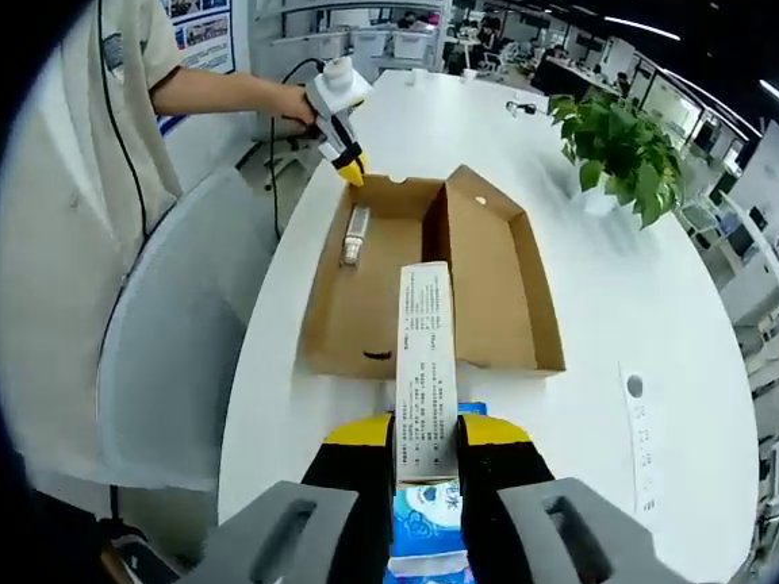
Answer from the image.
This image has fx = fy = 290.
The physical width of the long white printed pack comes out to 3 centimeters.
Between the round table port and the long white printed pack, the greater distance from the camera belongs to the round table port.
